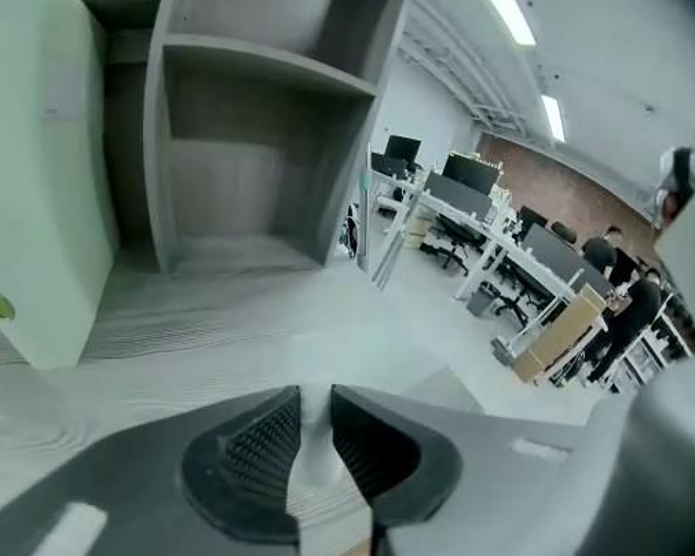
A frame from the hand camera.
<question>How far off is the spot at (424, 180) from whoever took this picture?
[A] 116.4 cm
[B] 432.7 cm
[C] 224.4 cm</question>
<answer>[C]</answer>
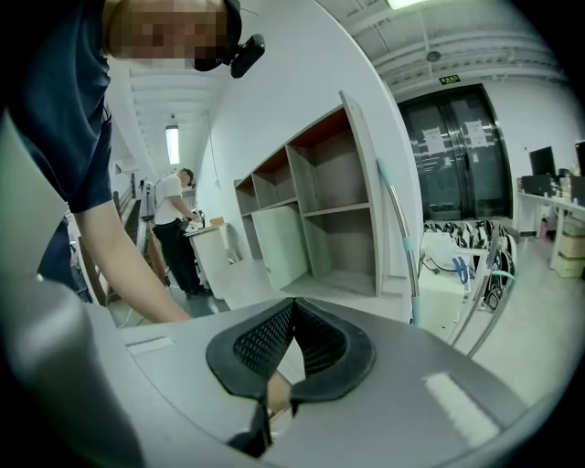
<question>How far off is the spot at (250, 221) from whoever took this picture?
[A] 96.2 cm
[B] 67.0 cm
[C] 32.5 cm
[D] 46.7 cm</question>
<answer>[A]</answer>
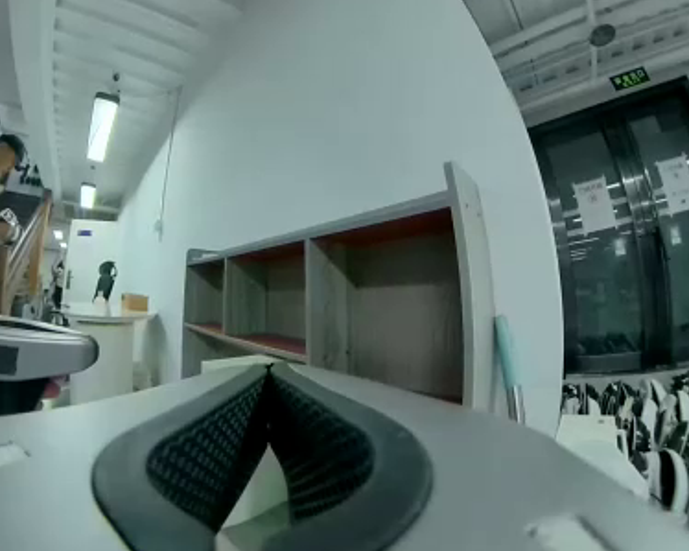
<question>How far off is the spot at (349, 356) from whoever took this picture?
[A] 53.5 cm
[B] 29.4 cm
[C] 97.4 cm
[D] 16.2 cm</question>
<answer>[A]</answer>
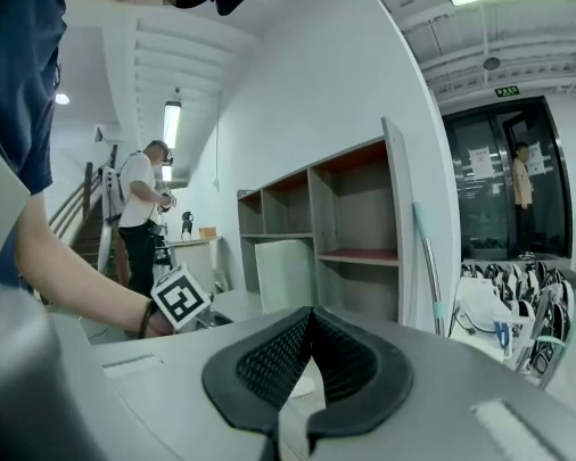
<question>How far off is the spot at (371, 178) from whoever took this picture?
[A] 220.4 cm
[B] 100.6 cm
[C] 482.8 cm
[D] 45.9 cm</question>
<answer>[D]</answer>
